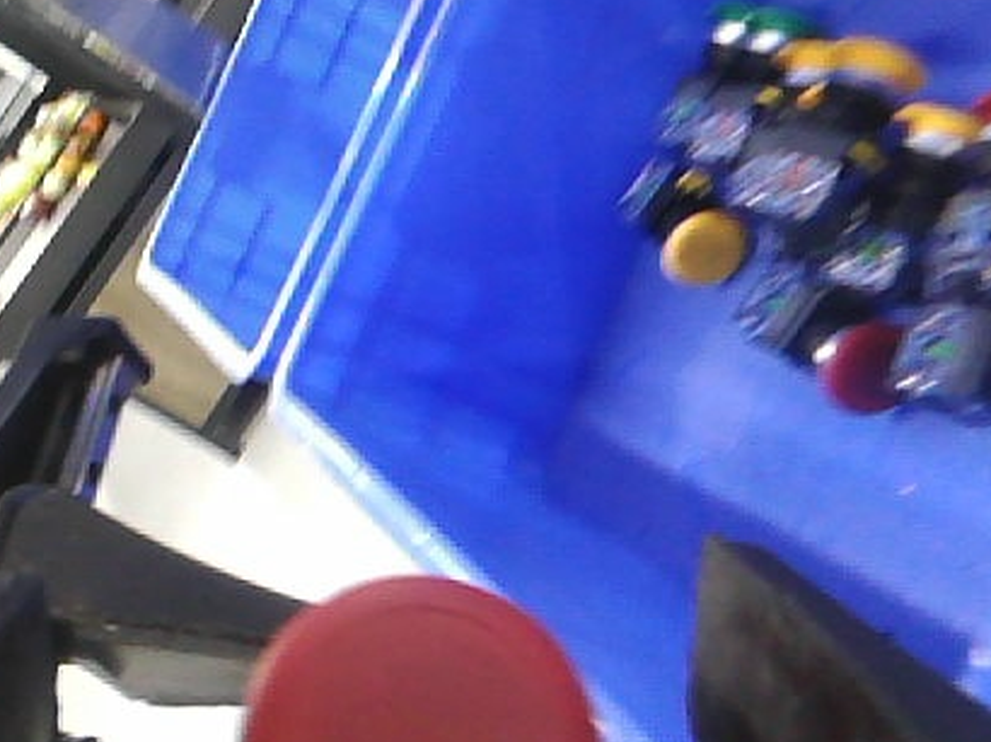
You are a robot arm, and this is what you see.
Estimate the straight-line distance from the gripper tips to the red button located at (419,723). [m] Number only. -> 0.010
